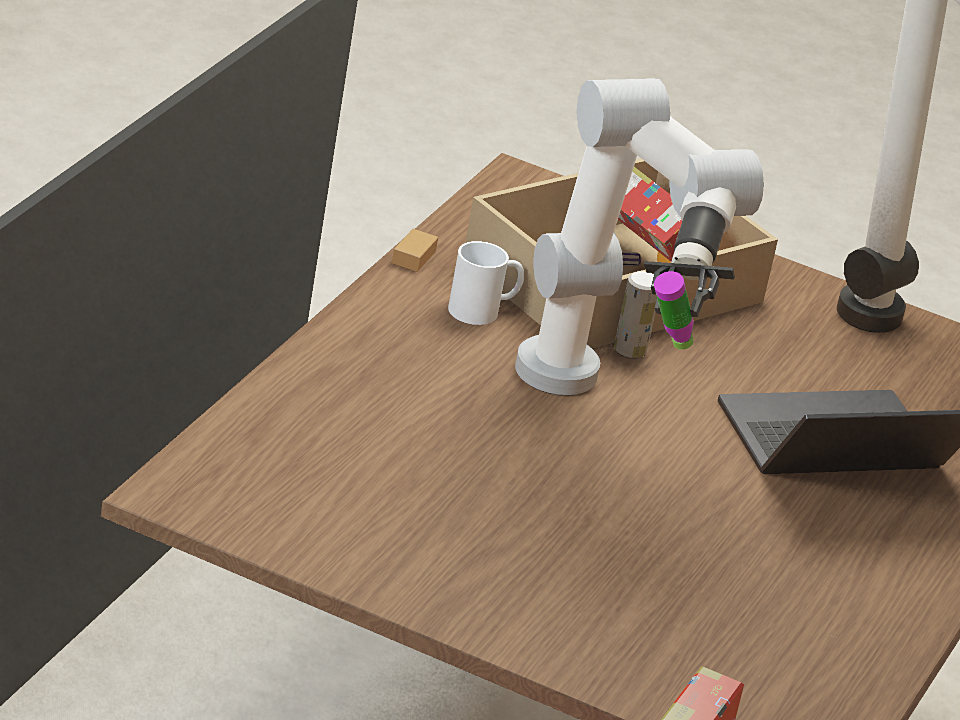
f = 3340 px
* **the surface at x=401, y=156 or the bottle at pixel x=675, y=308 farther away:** The surface at x=401, y=156
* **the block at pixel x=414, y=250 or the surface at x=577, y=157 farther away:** The surface at x=577, y=157
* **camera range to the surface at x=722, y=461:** 5.05 meters
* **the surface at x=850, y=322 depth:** 5.46 meters
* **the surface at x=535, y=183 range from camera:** 5.45 meters
